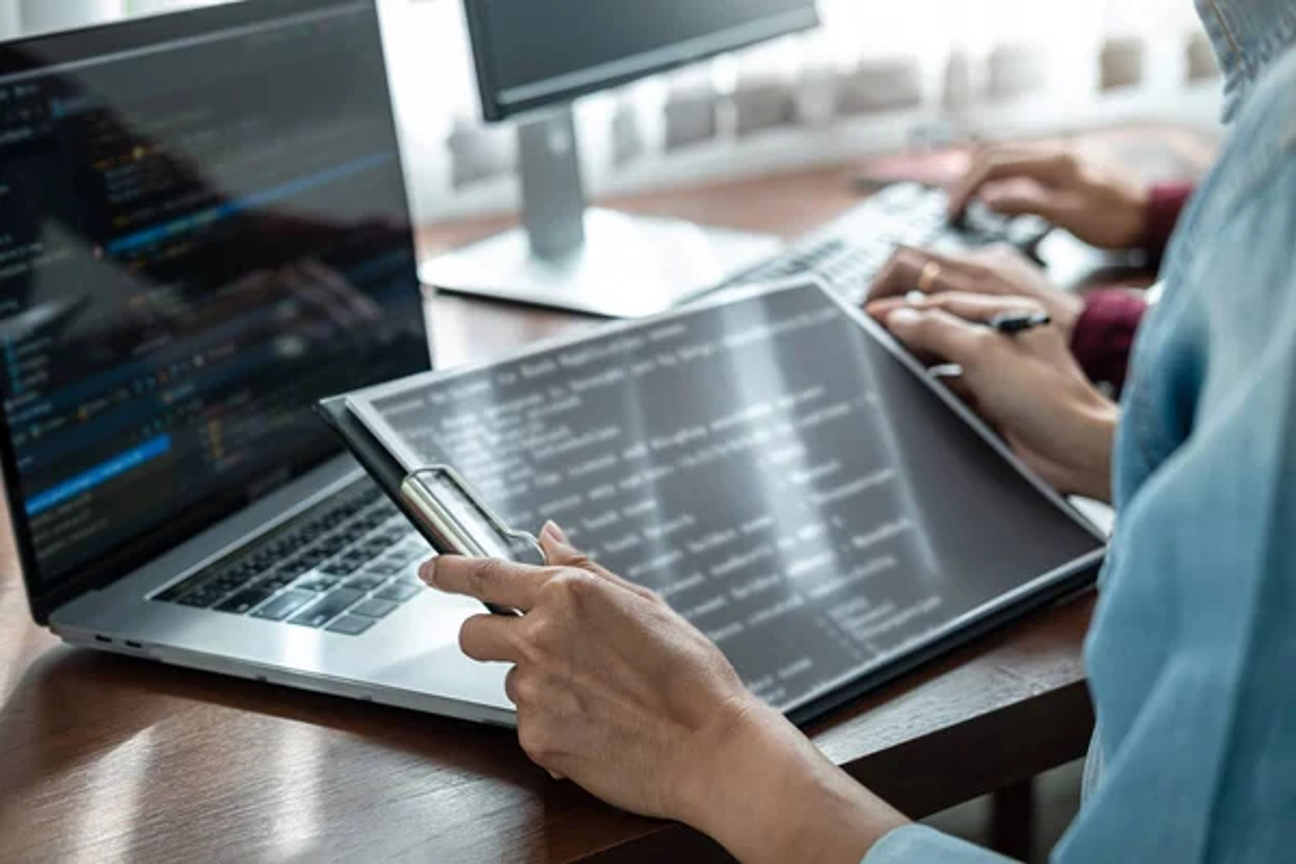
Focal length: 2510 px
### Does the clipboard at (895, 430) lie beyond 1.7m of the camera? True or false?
False

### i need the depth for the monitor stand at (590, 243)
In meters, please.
It's about 1.65m away.

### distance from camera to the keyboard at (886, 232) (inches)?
I'd say 64in.

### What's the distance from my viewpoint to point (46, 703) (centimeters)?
That's 117cm.

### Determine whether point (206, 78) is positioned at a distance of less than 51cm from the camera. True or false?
False

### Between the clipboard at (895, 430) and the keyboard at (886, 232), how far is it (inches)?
15in

